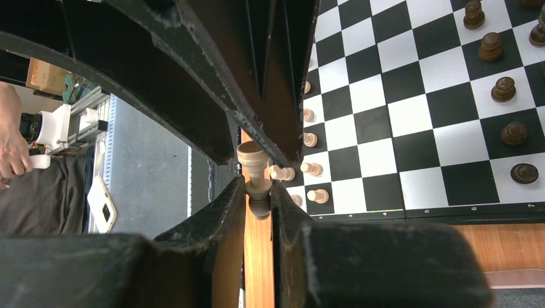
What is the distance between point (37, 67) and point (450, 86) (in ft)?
13.140

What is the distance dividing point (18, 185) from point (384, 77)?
1.190 m

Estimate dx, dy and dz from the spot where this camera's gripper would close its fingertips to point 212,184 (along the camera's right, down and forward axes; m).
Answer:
(-0.090, 0.036, 0.315)

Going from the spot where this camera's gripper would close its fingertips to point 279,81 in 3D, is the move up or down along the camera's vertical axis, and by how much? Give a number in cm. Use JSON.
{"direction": "up", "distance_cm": 4.6}

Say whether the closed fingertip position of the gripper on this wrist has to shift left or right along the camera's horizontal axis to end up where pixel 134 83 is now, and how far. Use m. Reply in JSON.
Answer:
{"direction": "left", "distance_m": 0.052}

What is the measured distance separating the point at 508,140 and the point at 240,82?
0.232 metres

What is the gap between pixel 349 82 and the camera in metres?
0.313

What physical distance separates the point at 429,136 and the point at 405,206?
0.069 metres

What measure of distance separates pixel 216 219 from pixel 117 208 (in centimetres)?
68.5

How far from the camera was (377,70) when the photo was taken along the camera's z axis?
295 mm

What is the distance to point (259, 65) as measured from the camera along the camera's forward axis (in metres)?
0.093

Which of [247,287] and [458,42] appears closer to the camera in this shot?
[458,42]

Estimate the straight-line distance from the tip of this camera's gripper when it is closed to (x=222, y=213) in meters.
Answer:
0.055

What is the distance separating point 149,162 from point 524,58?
61.1cm

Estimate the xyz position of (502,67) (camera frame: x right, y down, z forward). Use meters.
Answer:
(0.195, -0.071, 0.229)

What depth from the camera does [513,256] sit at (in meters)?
0.224

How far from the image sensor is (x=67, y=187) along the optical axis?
3.200ft

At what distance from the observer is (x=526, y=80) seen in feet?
0.716

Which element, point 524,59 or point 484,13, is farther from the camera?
point 484,13

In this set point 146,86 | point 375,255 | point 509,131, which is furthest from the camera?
point 509,131

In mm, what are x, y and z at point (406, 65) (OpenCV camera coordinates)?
(138, -88, 277)

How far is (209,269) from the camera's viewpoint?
0.058 m

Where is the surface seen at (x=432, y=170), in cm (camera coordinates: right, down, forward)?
(14.9, 1.6, 25.0)

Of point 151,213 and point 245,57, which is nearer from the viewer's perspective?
point 245,57

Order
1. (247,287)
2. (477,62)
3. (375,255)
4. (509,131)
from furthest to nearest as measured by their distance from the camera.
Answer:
(247,287) > (477,62) > (509,131) > (375,255)

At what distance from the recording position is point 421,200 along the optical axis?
252 millimetres

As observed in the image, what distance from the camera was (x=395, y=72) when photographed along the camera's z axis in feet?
0.928
